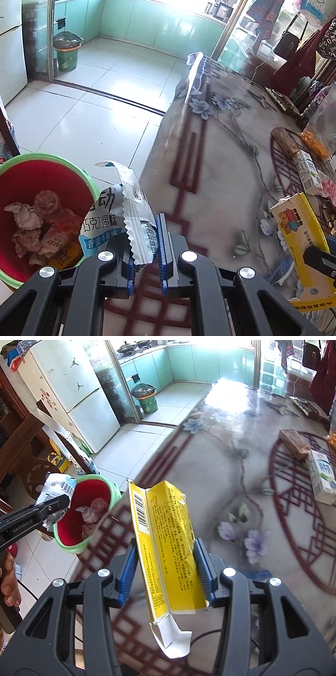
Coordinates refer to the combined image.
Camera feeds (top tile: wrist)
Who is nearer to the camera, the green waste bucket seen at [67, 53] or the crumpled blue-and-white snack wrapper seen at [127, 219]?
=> the crumpled blue-and-white snack wrapper
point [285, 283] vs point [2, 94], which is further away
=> point [2, 94]
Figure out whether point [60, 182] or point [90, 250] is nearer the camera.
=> point [90, 250]
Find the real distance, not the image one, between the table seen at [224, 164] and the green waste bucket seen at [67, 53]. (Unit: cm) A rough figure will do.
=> 178 centimeters
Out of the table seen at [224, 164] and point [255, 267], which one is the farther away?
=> the table seen at [224, 164]
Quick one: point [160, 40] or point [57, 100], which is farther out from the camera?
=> point [160, 40]
